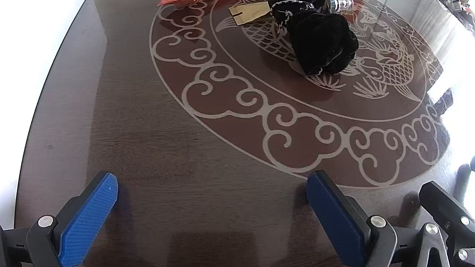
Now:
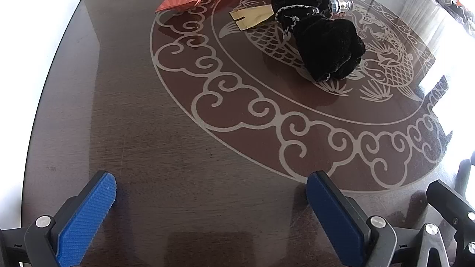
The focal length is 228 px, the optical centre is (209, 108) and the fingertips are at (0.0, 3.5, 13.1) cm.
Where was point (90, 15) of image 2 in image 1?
[98, 9]
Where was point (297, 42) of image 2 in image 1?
[290, 36]
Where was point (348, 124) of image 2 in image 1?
[338, 118]
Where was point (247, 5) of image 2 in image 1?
[247, 1]
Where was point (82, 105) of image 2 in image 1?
[82, 90]
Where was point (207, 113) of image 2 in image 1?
[196, 101]
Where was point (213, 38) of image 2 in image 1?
[210, 31]
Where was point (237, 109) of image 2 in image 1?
[226, 97]
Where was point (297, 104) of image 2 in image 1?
[286, 95]
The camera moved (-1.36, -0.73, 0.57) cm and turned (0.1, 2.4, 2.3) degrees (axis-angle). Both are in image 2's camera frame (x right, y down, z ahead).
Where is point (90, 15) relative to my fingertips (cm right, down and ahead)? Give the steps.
Match in image 1: (98, 9)
Lens distortion: too large to triangulate
Estimated depth ≈ 22.4 cm
Right of the camera ≈ -13.9 cm
Down from the camera ≈ -10.9 cm
Offset = (right, down, depth) − fingertips = (-13.9, -10.9, 22.4) − (0.0, 3.5, 13.1) = (-13.9, -14.4, 9.3) cm
Would the fingertips close on that exact spot? no
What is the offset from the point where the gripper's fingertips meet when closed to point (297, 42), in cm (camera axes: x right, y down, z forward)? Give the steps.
Match in image 1: (290, 36)
Lens distortion: small
Without the rotation = (290, 36) rotated by (-0.1, -2.4, -2.3) degrees = (276, 34)
Disparity in x = 276 − 297 = -21 px
Pixels from centre = 276 − 209 = 67 px
Depth = (focal length × move right − pixels from centre × move ahead) ÷ disparity = (228 × (-1.36) − 67 × 0.57) ÷ (-21) = (-310.08 − 38.19) ÷ (-21) = -348.27 ÷ (-21) = 16.6 cm
Right of the camera ≈ 7.0 cm
Down from the camera ≈ -5.3 cm
Offset = (right, down, depth) − fingertips = (7.0, -5.3, 16.6) − (0.0, 3.5, 13.1) = (7.0, -8.8, 3.5) cm
Would the fingertips close on that exact spot? no
